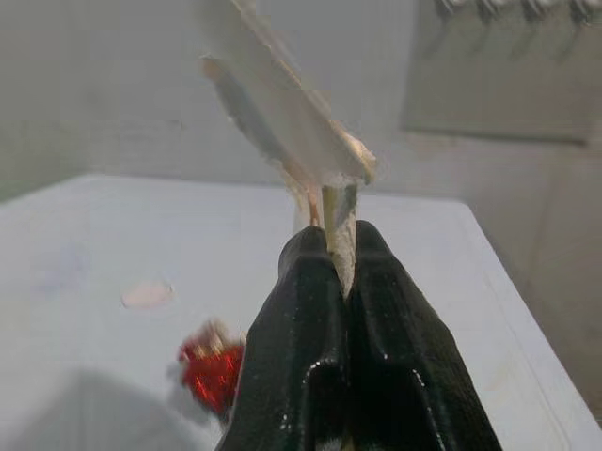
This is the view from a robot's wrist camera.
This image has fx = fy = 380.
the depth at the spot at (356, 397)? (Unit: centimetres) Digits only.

6.2

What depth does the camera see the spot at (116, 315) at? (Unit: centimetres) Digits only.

35.9

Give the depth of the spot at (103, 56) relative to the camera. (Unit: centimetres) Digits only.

82.8

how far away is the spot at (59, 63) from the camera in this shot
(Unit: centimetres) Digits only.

83.8

